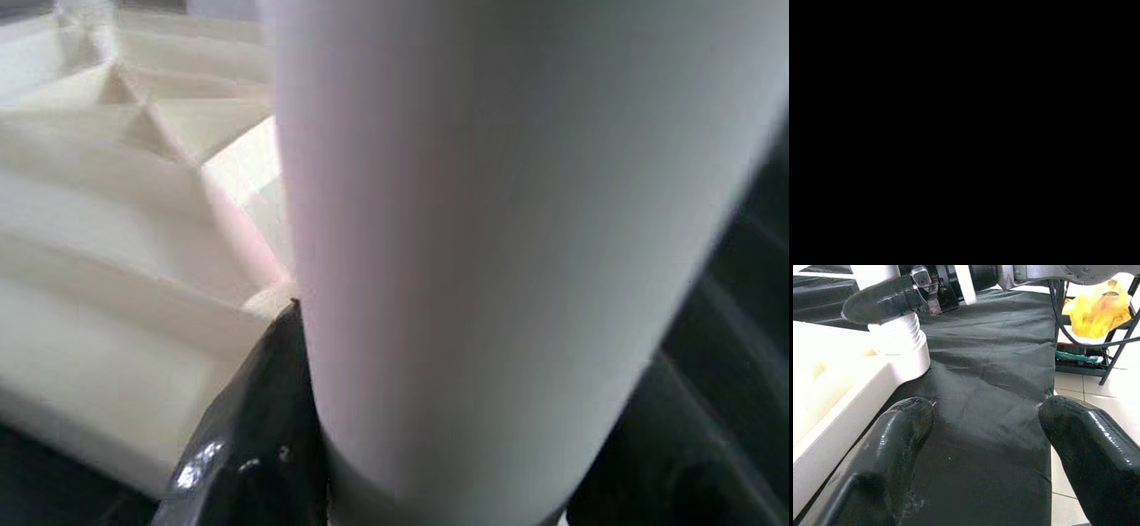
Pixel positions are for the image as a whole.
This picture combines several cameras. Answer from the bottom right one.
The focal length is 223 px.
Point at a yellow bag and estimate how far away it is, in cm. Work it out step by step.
Pixel: (1097, 309)
Opposite edges: (1089, 291), (1108, 332)
Size in the image = sqrt((1108 - 1089)^2 + (332 - 291)^2) = 45 px
Actual size: about 18.0 cm
Depth = focal length * actual size / size in the image = 223 * 18.0 / 45 = 89.2 cm
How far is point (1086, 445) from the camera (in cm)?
6.8
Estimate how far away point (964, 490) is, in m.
0.17
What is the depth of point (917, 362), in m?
0.26
